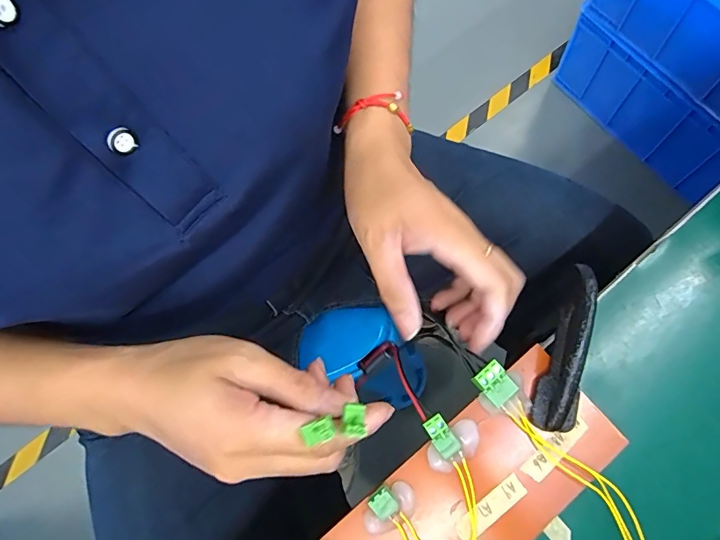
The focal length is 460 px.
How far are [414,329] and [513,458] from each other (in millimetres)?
92

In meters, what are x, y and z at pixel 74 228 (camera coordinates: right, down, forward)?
(-0.121, -0.018, 0.209)

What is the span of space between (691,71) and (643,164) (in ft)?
0.880

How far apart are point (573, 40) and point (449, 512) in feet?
3.647

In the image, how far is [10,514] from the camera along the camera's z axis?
1.016 meters

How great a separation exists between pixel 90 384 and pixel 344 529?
0.525ft

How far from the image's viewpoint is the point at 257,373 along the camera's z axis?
254mm

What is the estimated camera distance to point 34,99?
17.5 centimetres

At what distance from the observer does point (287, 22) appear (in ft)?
0.705

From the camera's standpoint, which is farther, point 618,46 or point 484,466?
point 618,46

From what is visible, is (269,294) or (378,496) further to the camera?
(269,294)

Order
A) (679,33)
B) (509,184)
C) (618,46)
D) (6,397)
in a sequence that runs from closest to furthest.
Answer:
(6,397) < (509,184) < (679,33) < (618,46)

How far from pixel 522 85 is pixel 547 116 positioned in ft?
0.360

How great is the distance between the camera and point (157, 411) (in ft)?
0.822

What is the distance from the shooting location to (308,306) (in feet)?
1.548

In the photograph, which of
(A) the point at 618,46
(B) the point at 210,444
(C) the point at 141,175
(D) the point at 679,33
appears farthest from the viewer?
(A) the point at 618,46

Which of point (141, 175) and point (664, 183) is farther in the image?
point (664, 183)

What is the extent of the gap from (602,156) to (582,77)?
0.205 meters

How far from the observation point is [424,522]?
9.62 inches

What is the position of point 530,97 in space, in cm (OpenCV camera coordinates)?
(47.4, -47.7, 123.3)

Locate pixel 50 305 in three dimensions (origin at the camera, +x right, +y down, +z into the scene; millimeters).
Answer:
(-145, 17, 231)

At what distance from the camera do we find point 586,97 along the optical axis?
1095 millimetres

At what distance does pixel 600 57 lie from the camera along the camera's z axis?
980 millimetres
